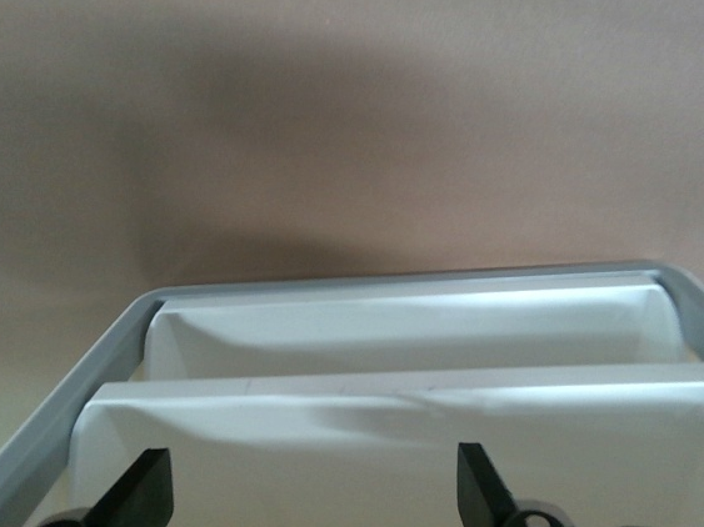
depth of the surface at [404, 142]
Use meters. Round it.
0.23 meters
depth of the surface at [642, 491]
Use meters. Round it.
0.19 meters
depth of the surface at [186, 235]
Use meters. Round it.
0.26 meters
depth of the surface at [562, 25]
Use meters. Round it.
0.20 meters
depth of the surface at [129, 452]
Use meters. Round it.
0.20 meters
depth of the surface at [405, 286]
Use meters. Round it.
0.25 meters
